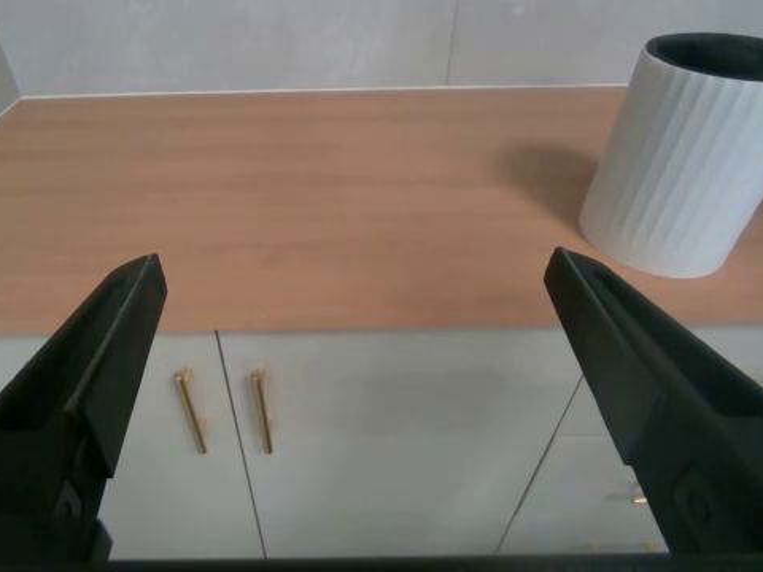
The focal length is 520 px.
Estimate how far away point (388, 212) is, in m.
0.629
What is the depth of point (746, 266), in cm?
53.9
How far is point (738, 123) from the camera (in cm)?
42.4
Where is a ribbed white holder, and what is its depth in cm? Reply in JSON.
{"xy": [711, 126], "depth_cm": 43.4}
